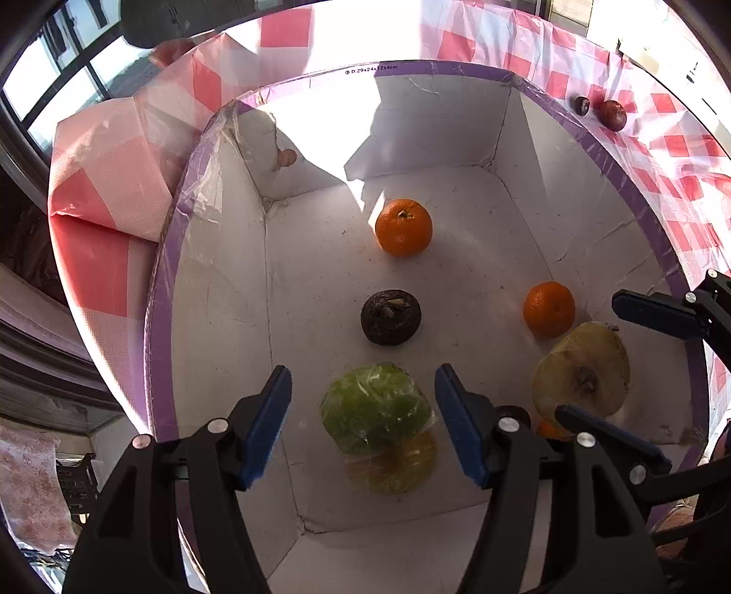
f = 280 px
- point [324, 256] camera range: 9.1 inches
- camera depth of the wrapped yellow fruit located at [398, 466]: 5.6 inches
- 3D distance between the dark round fruit located at [391, 316] and the wrapped yellow fruit located at [398, 466]: 3.7 inches
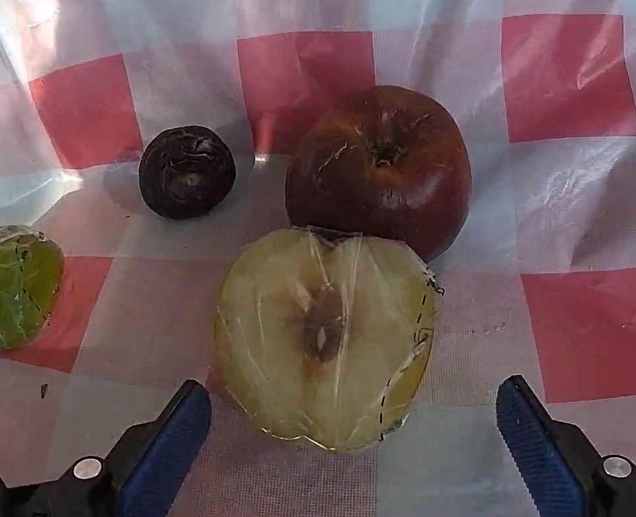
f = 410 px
- the dark red apple located at [381, 168] camera range: 4.6 inches
- camera depth of point [260, 125]: 6.6 inches
- 3D distance between the small dark fruit located at [187, 182] and point [260, 125]: 1.5 inches
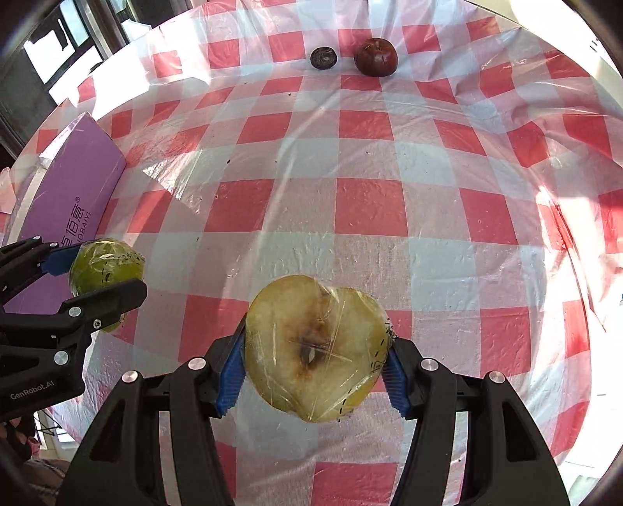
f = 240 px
- point [438, 197] camera range: 7.2 inches
- camera depth of point [407, 321]: 5.9 inches
- 3D distance between point [141, 285] and point [452, 386]: 5.9 inches
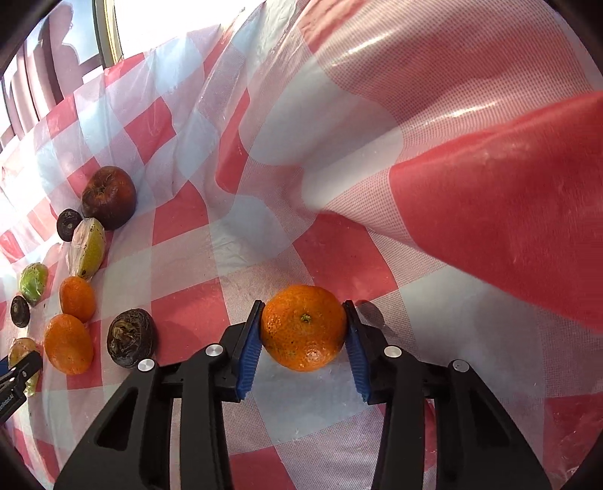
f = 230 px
- the mandarin located at [303, 327] camera range: 3.6 inches
- camera depth of point [363, 183]: 2.4 inches
- 3D distance between point [271, 221] and the mandarin located at [303, 327]: 3.4 inches
